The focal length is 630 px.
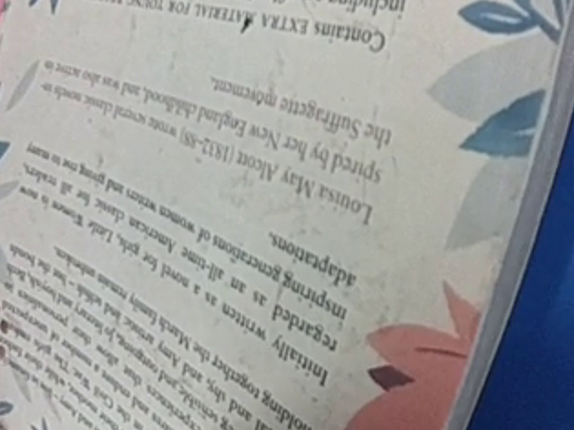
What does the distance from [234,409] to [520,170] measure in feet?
0.18

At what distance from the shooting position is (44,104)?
0.13 meters

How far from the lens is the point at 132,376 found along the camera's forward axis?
107 mm

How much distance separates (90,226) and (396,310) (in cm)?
6.5

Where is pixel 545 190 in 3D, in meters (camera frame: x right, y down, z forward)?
(0.031, -0.003, 0.072)

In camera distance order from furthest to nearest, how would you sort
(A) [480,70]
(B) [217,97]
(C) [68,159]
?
(C) [68,159], (B) [217,97], (A) [480,70]

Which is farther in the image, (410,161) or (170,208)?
(170,208)

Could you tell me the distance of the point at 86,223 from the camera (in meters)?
0.12

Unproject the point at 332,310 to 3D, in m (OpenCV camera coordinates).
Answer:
(0.006, 0.012, 0.081)

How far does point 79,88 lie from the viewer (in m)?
0.12

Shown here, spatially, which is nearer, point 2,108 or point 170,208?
point 170,208

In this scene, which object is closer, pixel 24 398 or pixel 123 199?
pixel 123 199

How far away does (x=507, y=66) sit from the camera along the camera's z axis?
0.222 ft

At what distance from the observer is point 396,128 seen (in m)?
0.07

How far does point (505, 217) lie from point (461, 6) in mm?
26

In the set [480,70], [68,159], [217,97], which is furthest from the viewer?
[68,159]

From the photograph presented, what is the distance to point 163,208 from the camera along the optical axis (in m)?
0.10

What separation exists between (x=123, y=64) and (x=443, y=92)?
63mm

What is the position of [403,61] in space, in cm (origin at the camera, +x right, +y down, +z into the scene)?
(1.4, -1.9, 7.5)

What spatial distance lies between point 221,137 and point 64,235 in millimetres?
47

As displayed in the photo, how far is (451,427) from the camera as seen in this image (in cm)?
7.5

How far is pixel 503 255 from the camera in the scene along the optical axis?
0.229 feet
